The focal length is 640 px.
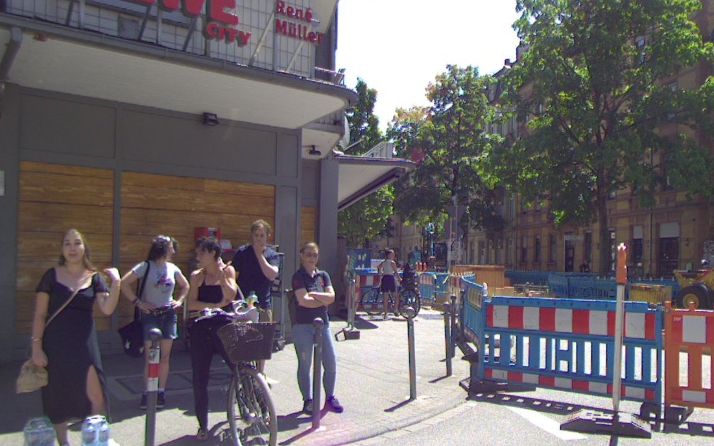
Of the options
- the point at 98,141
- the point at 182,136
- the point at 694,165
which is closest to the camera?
the point at 98,141

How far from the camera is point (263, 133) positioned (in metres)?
10.2

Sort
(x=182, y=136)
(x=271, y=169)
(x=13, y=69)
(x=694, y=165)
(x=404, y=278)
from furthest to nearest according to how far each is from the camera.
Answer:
(x=694, y=165) > (x=404, y=278) > (x=271, y=169) > (x=182, y=136) > (x=13, y=69)

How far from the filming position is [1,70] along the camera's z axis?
8.07 meters

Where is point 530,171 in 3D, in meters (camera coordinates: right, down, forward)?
(8.97, -2.54, 32.50)

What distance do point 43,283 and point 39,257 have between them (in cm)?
34

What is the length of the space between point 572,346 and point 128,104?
25.5ft

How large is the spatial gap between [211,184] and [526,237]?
149 feet

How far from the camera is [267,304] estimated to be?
5709mm

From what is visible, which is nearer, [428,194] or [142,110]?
[142,110]

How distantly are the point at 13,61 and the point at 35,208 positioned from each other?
174 cm

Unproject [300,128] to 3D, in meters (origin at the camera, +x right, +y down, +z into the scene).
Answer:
(-0.91, -1.49, 10.61)

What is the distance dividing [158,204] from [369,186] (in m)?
11.6

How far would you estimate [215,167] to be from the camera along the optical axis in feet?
32.2

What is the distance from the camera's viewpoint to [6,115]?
8239 mm

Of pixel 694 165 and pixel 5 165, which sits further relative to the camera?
pixel 694 165

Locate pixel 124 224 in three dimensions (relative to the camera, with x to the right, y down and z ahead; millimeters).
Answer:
(-3201, 29, 9053)

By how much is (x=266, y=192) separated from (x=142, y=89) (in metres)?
2.39

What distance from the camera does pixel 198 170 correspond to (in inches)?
380

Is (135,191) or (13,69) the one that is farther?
(135,191)

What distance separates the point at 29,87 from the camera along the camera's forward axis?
26.2 ft

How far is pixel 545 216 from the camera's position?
4887cm

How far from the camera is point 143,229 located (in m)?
9.19
